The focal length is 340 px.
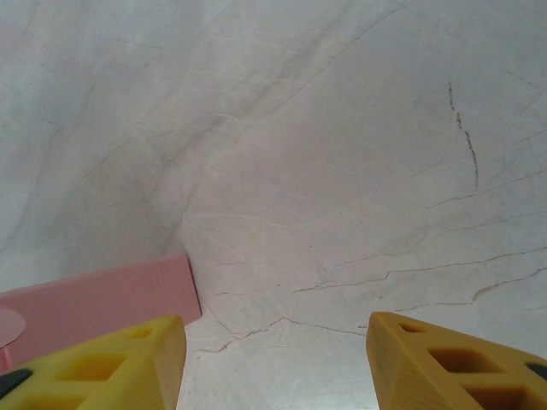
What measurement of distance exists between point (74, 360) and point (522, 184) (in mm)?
156

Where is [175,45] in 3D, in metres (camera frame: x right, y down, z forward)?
(-0.063, -0.107, 0.223)

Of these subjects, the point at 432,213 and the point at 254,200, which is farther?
the point at 254,200

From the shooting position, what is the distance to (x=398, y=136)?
0.498ft

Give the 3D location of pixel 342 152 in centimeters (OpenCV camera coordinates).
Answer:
(3.6, -2.6, 16.5)

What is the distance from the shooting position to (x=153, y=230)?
231mm

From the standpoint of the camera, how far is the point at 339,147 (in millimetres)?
166

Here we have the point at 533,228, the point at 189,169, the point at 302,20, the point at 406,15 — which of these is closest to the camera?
the point at 533,228

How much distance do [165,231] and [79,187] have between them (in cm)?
10.7

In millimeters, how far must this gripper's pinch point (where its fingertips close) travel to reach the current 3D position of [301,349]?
92

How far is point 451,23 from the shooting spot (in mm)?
142

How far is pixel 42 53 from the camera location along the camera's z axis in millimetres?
310

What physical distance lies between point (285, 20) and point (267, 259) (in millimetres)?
131

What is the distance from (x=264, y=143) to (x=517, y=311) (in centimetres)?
13.7

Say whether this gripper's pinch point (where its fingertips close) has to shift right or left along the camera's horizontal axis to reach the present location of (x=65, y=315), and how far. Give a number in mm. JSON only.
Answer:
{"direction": "left", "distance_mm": 88}

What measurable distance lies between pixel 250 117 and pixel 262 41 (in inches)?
1.70

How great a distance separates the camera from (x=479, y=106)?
0.136 metres

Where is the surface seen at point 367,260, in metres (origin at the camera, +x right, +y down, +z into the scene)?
(0.046, 0.025, 0.158)

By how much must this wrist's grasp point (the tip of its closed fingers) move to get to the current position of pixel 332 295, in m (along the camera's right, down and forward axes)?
(0.030, 0.009, 0.074)

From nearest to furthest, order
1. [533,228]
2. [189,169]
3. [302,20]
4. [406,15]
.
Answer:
1. [533,228]
2. [406,15]
3. [302,20]
4. [189,169]

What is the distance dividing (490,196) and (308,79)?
0.101 meters

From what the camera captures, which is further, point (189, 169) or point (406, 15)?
point (189, 169)

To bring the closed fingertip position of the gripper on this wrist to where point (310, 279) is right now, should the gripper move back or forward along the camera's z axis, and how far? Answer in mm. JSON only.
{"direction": "forward", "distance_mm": 80}

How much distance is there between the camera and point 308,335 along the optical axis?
0.172 m

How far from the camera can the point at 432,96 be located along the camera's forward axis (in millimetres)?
145

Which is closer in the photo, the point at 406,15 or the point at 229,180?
the point at 406,15

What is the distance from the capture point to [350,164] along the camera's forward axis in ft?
0.534
